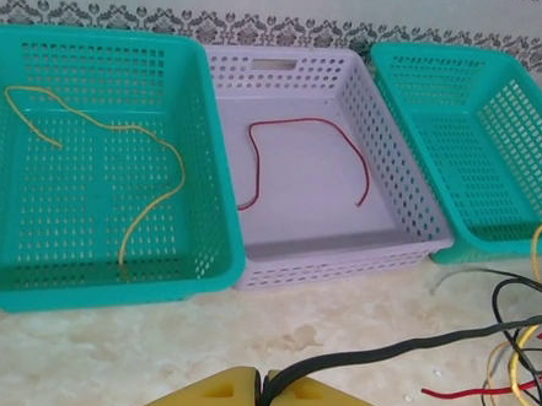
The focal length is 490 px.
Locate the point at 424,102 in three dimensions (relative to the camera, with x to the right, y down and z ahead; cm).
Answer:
(25.0, -16.4, 79.9)

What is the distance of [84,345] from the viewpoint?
0.46 metres

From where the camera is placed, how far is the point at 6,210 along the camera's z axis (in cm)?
51.4

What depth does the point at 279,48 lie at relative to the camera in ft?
2.23

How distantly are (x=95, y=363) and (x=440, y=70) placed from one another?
646mm

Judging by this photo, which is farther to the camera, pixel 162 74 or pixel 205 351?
pixel 162 74

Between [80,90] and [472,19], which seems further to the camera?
[472,19]

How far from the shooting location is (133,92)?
2.072 feet

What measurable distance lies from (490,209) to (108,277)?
0.54m

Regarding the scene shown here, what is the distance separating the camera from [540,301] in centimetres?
63.3

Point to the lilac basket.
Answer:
(412,238)

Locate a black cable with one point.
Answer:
(400, 348)

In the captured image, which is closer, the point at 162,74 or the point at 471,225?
the point at 162,74

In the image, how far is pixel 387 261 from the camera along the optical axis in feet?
1.84

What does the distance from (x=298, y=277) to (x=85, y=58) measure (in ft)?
1.21

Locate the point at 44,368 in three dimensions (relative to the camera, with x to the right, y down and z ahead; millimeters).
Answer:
(-212, 156, 440)

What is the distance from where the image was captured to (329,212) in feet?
2.08

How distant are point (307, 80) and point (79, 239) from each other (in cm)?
40.7

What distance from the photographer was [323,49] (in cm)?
70.2
